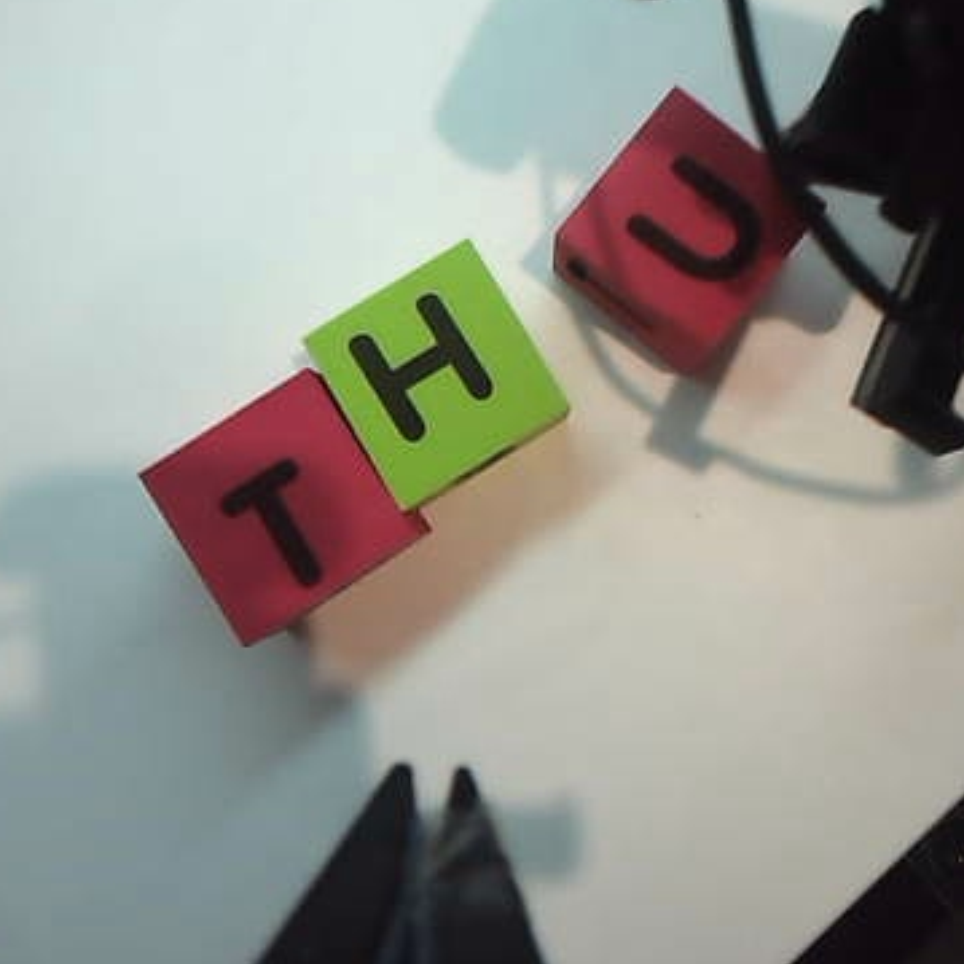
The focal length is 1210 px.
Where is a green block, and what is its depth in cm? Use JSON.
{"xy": [436, 377], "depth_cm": 31.1}
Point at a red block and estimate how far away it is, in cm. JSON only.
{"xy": [275, 500], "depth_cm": 30.6}
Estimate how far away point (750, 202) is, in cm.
31.5
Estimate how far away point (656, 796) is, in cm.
34.5
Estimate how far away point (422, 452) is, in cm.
30.8
